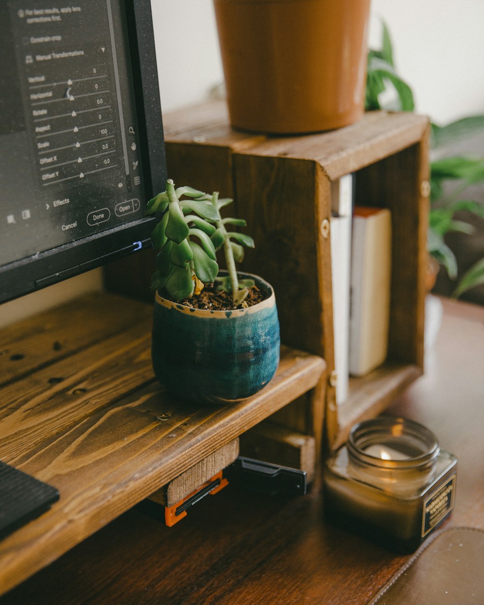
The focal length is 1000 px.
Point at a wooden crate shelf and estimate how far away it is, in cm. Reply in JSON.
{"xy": [300, 216], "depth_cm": 86.3}
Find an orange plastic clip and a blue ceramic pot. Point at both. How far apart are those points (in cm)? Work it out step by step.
Orange plastic clip: at (193, 498), depth ≈ 82.3 cm
Blue ceramic pot: at (215, 348), depth ≈ 77.0 cm
Offset across the image ≈ 12.8 cm
Depth offset = 82.3 - 77.0 = 5.3 cm
Distance = √(offset across the image² + depth offset²) = √(12.8² + 5.3²) = 13.9 cm
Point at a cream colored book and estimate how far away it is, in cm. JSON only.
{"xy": [370, 289], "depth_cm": 103.3}
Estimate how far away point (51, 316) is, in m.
0.993
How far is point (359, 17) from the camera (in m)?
0.884
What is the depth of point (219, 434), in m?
0.787
